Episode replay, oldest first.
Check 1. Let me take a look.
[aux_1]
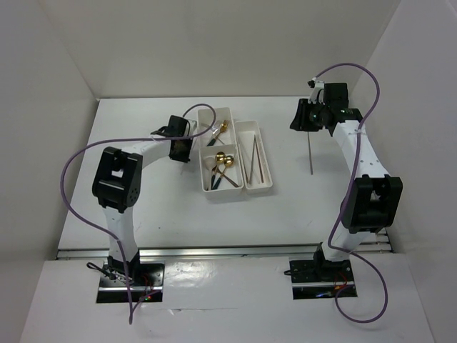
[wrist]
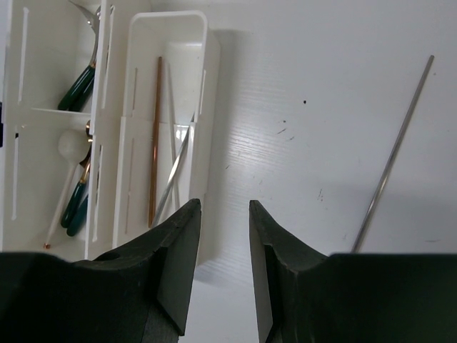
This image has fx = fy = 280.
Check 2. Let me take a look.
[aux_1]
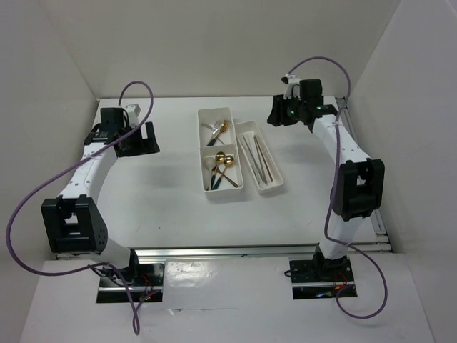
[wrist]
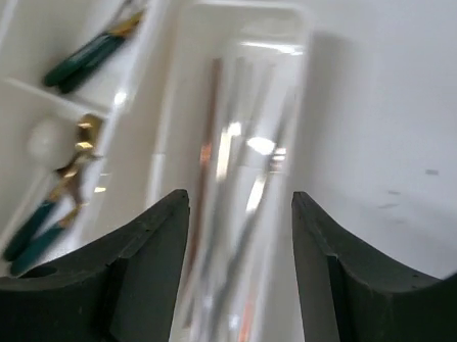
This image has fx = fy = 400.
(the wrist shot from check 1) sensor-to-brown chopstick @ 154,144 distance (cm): 37
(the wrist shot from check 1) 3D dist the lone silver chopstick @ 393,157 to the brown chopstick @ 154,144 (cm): 29
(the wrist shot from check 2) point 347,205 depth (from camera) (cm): 31
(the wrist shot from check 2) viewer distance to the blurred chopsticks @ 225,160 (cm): 34
